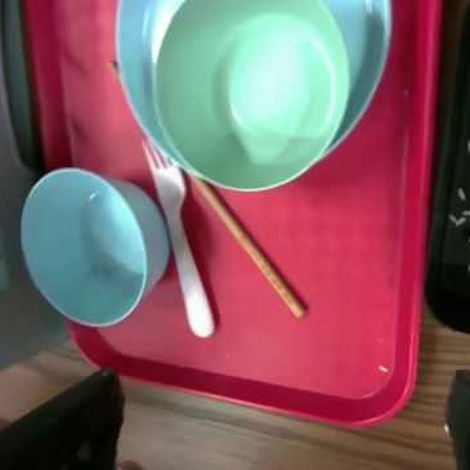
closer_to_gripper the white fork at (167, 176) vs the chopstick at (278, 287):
The chopstick
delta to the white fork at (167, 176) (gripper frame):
9.0 centimetres to the left, 2.3 centimetres down and 23.7 centimetres forward
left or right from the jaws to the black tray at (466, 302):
Right
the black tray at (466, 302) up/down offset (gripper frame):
7.8 centimetres down
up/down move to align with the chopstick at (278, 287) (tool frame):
9.2 centimetres down
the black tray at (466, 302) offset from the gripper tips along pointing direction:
15.2 centimetres
